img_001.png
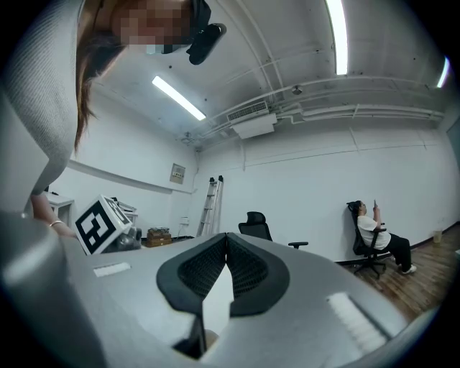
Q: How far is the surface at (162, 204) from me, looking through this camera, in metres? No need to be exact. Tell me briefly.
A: Maybe 2.5 meters.
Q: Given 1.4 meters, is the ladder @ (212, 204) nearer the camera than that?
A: No
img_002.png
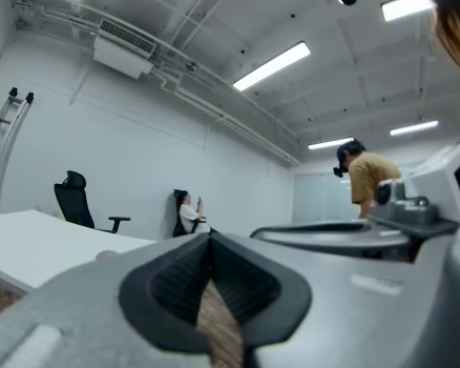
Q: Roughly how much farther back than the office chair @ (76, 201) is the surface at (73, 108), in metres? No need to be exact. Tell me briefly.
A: Around 0.4 meters deeper.
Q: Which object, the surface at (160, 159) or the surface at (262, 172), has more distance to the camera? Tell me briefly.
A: The surface at (262, 172) is farther.
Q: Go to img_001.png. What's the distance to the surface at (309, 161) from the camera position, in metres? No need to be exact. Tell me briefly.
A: Somewhere near 1.8 meters.
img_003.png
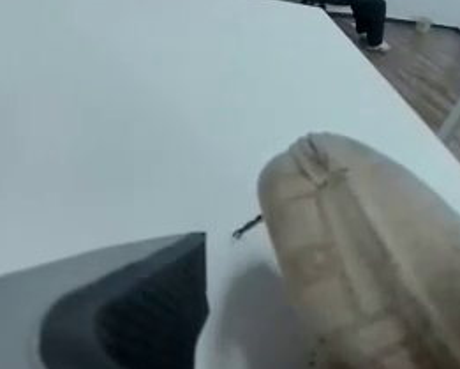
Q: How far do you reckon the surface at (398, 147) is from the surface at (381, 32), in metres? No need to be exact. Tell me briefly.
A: Approximately 2.2 meters.
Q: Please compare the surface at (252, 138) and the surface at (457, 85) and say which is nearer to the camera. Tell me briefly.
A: The surface at (252, 138) is the nearer one.
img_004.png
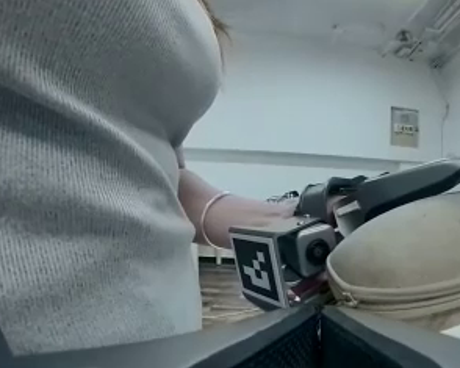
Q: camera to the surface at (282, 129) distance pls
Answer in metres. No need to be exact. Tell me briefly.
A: It's roughly 2.8 meters from the lens.
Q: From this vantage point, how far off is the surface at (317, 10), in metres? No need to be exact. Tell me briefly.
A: It's 2.3 meters away.
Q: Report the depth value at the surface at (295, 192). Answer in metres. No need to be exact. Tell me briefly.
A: Roughly 2.6 meters from the viewpoint.
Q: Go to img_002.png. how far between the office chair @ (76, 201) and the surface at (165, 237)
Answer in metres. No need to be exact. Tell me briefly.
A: Somewhere around 1.6 meters.
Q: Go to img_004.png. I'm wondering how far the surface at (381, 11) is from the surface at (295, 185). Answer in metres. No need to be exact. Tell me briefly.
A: approx 2.3 meters
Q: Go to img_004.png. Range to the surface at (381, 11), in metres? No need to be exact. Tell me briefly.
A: I'd estimate 2.0 meters.
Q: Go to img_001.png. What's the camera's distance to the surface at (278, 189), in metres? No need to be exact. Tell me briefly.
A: It's about 2.0 meters away.
